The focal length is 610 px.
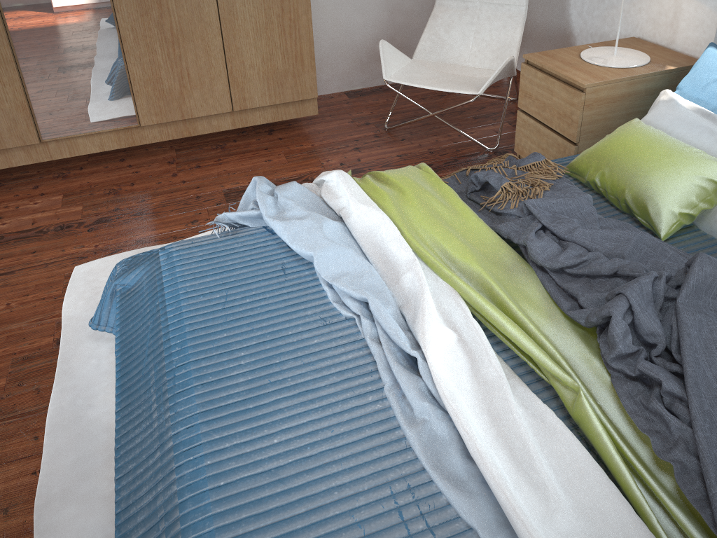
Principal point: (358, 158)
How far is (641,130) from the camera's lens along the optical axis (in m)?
2.02

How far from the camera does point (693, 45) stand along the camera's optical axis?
8.56 ft

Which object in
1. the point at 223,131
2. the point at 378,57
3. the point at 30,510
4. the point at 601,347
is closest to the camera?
the point at 601,347

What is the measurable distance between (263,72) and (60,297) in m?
1.37

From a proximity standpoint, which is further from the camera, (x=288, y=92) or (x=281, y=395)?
(x=288, y=92)

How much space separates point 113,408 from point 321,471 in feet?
2.64

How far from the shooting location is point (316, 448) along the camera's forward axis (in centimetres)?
122

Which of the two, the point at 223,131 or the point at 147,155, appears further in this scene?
the point at 223,131

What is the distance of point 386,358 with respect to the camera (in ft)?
4.48

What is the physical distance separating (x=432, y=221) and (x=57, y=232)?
164 centimetres

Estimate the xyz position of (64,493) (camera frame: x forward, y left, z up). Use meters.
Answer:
(1.48, 0.71, -0.81)

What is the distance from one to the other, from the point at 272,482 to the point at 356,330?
0.43 meters

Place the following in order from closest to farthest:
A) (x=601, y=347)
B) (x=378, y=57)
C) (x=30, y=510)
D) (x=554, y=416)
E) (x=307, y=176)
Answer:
(x=554, y=416) → (x=601, y=347) → (x=30, y=510) → (x=307, y=176) → (x=378, y=57)

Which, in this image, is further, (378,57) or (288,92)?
(378,57)

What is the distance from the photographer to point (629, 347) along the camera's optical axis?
1239mm

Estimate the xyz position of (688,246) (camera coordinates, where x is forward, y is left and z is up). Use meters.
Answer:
(1.77, -0.96, -0.25)

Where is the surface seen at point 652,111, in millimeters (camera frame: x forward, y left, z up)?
(2187, -1051, 166)

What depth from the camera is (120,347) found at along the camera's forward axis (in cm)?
162

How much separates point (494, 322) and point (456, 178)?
0.84 m

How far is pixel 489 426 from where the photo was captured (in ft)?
3.96

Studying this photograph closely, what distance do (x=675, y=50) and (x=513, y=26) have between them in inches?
31.3

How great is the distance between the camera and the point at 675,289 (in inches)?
53.4

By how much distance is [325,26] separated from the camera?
11.9 ft
